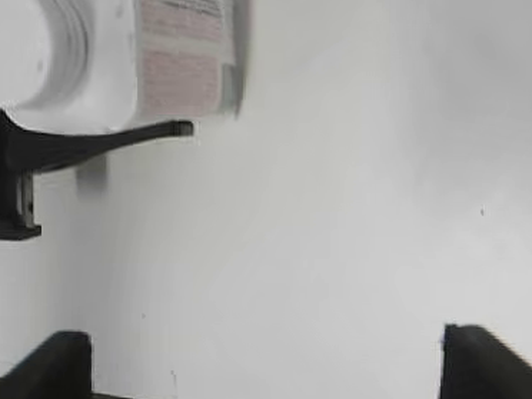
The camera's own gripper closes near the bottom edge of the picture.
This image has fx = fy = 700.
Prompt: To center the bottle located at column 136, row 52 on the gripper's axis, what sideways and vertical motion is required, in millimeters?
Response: left: 42 / up: 30

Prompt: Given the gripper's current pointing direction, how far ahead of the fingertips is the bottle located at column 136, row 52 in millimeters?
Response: 150

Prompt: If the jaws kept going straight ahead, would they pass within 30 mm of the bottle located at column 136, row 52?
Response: nope

